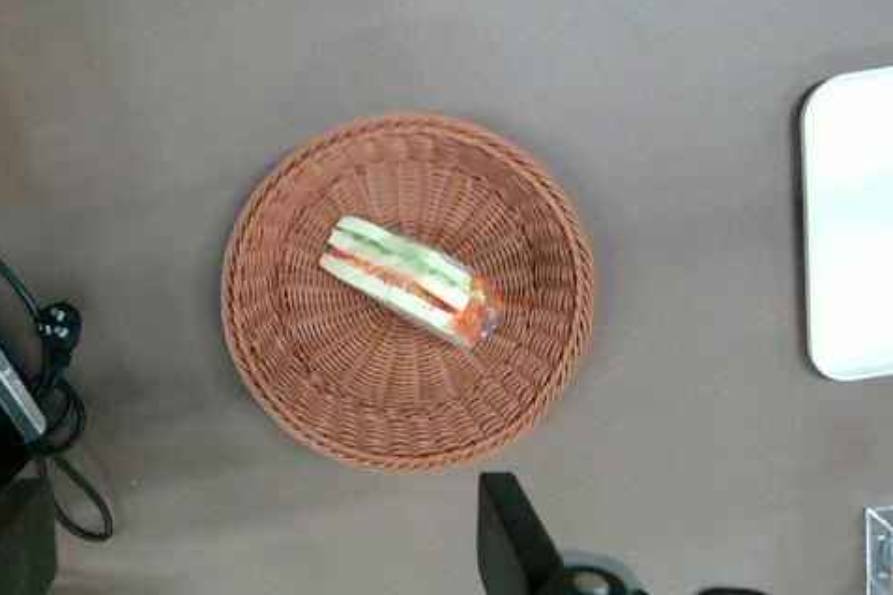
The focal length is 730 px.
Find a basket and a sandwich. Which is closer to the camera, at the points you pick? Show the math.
Basket: pixel (317, 405), depth ≈ 61.9 cm
Sandwich: pixel (409, 285), depth ≈ 52.6 cm
Depths: 52.6 < 61.9
Answer: sandwich
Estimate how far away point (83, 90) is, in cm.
59.5
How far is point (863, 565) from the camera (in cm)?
68.3
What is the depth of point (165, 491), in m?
0.67
